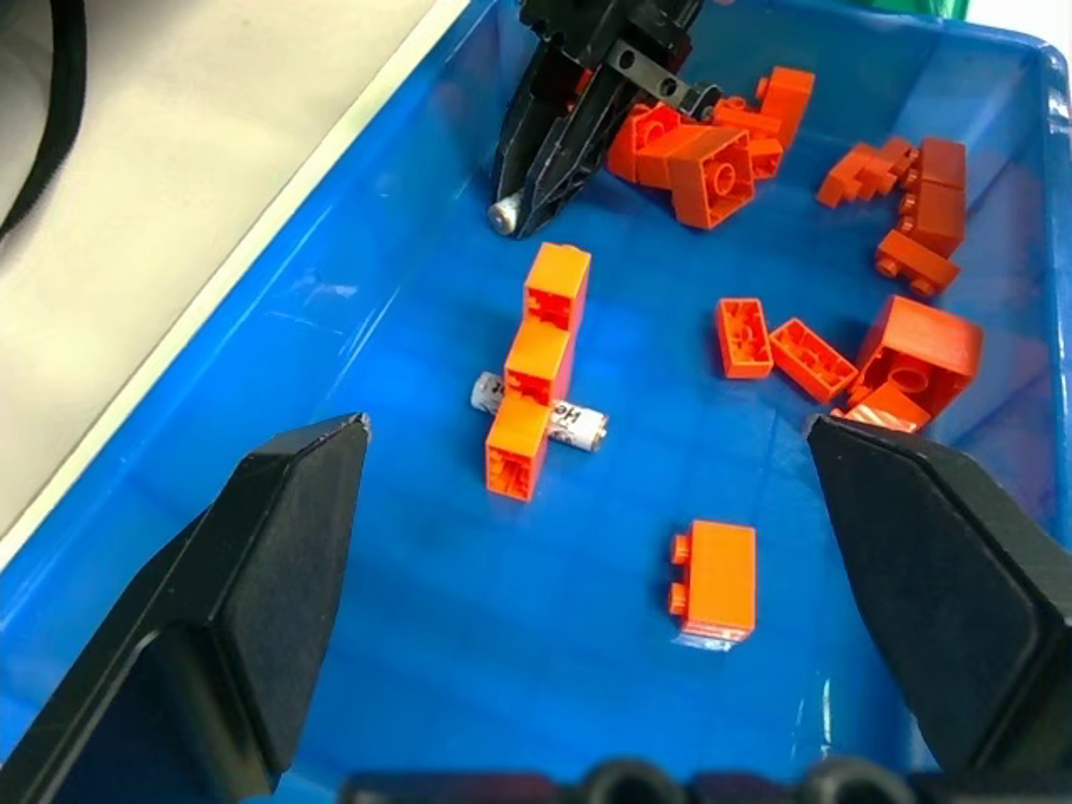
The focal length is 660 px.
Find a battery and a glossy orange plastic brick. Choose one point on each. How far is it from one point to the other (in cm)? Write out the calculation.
Battery: at (578, 426), depth ≈ 21.4 cm
Glossy orange plastic brick: at (813, 364), depth ≈ 23.0 cm
Offset across the image ≈ 8.6 cm
Depth offset = 23.0 - 21.4 = 1.6 cm
Total distance = √(offset across the image² + depth offset²) = √(8.6² + 1.6²) = 8.7 cm
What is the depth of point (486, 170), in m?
0.294
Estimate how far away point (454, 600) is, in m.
0.197
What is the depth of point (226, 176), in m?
0.290
